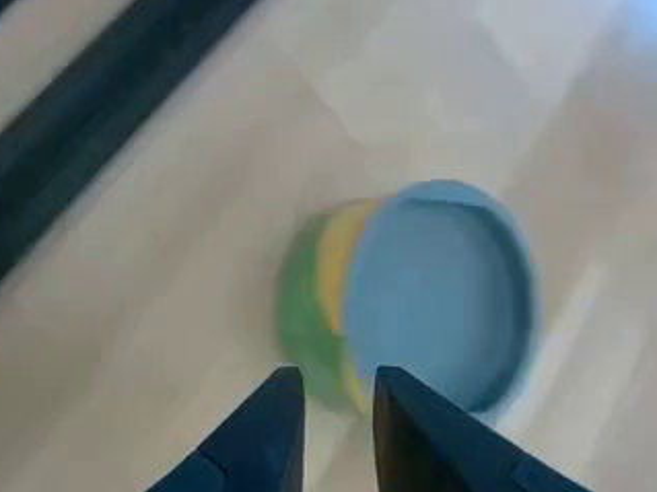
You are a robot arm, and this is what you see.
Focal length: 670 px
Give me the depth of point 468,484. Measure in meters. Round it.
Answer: 0.07 m
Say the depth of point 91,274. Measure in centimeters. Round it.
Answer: 15 cm
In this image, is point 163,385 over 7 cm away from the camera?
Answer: yes
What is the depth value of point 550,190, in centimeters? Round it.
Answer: 24 cm
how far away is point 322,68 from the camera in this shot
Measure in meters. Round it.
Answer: 0.19 m
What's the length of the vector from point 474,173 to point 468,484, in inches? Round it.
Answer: 6 in
